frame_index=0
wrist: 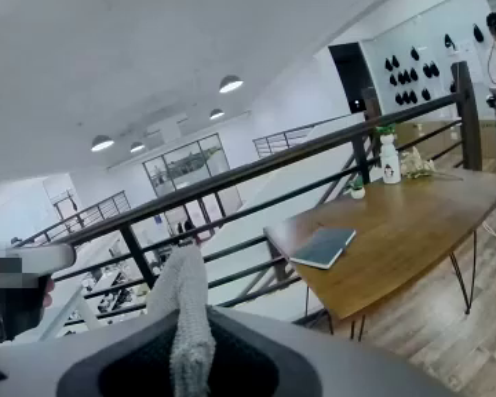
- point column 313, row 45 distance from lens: 3.21 meters
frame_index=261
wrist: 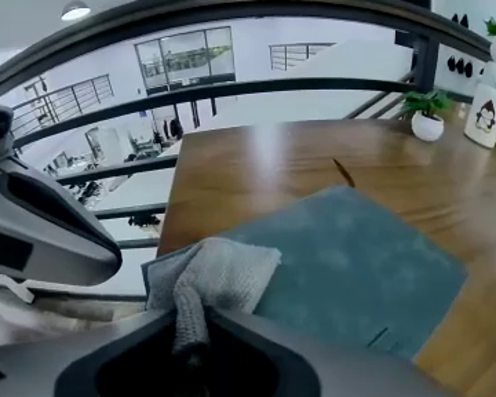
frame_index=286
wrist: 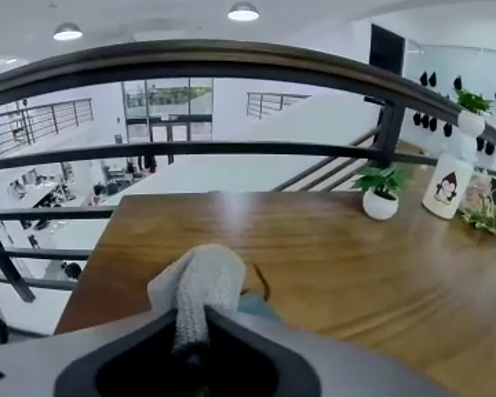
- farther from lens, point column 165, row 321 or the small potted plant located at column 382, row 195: The small potted plant located at column 382, row 195
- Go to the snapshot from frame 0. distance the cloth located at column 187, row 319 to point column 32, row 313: 0.19 meters
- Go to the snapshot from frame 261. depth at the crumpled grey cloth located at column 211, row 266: 0.12 meters
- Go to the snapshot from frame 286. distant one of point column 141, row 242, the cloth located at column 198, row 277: Point column 141, row 242
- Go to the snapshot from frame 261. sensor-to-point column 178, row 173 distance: 0.27 meters
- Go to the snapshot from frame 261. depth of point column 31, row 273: 0.06 meters
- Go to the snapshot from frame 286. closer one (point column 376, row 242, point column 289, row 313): Point column 289, row 313
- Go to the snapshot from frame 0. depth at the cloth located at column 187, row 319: 0.08 meters
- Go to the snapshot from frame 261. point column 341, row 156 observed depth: 0.29 meters
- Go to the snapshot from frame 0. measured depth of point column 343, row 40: 3.75 meters
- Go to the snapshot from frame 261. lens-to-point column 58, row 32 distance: 0.28 meters
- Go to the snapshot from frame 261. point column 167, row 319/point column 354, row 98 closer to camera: Point column 167, row 319
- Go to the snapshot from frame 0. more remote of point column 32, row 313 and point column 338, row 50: Point column 338, row 50
